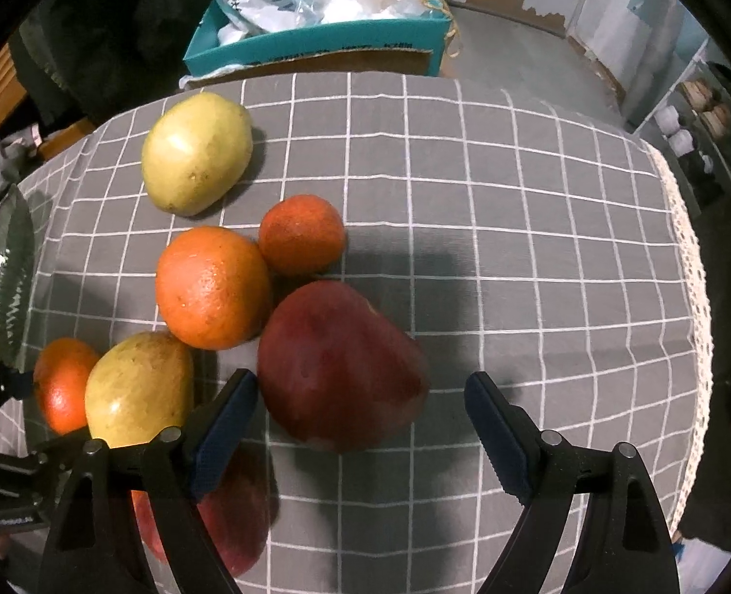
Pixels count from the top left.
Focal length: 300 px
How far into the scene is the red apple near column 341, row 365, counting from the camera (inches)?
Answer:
Depth: 3.6 inches.
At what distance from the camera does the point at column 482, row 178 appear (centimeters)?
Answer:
17.9 centimeters.
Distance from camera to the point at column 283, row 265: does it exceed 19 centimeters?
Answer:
No.
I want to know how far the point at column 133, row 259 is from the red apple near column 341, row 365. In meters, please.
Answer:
Looks like 0.180 meters.
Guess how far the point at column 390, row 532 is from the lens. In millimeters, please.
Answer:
Depth: 128 millimeters.
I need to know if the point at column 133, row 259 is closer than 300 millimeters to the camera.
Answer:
Yes.
